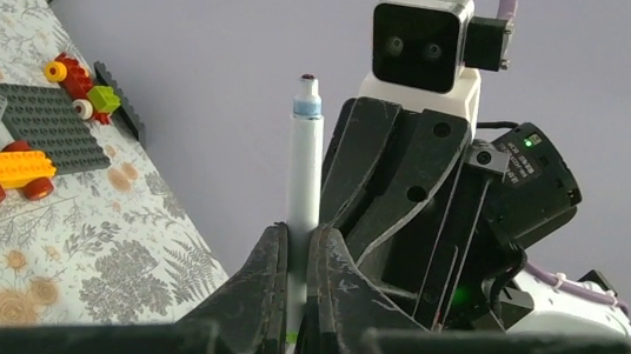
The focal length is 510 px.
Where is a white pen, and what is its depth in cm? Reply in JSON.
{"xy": [307, 106], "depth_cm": 12.9}
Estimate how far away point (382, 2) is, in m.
0.230
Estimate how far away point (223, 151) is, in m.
0.838
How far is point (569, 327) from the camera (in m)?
0.395
